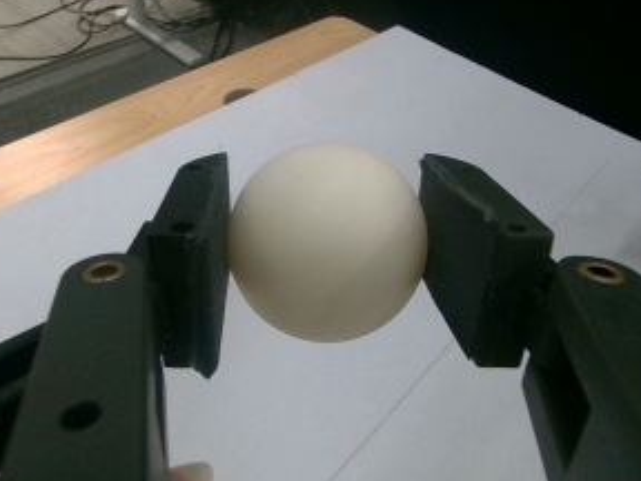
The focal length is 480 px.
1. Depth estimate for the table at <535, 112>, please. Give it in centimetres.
53.8
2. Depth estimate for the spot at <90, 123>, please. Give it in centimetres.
46.8
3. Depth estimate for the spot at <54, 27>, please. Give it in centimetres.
194.9
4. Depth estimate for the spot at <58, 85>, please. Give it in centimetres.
167.7
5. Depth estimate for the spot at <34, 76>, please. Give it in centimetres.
169.3
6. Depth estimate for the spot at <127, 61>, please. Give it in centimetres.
183.7
